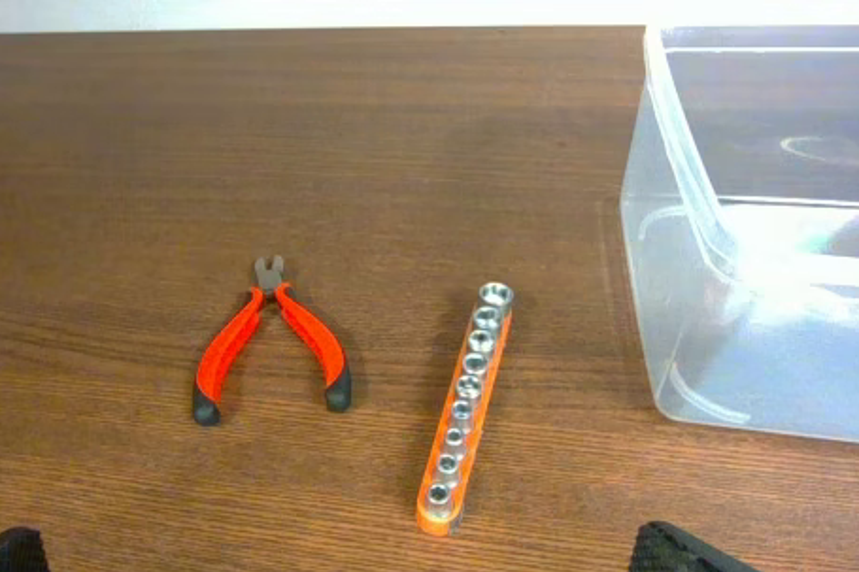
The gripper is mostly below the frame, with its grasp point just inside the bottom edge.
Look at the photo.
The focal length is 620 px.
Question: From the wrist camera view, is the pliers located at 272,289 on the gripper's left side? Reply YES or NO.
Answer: YES.

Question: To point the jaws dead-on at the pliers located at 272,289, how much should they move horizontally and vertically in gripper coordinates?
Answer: 3.7 cm to the left, then 4.5 cm down.

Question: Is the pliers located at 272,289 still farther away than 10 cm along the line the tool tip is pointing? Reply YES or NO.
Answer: YES.

